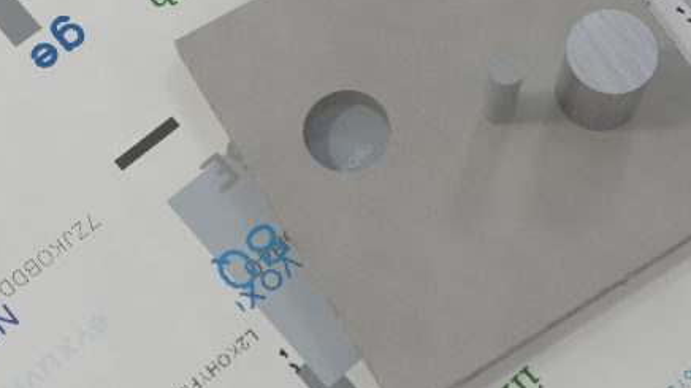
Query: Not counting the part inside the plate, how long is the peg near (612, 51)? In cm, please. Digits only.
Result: 2.9
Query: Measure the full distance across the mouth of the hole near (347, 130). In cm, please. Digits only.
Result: 2.4
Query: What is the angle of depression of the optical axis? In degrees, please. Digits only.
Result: 73
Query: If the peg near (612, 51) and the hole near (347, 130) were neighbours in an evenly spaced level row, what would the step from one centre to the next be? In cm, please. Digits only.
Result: 7.2
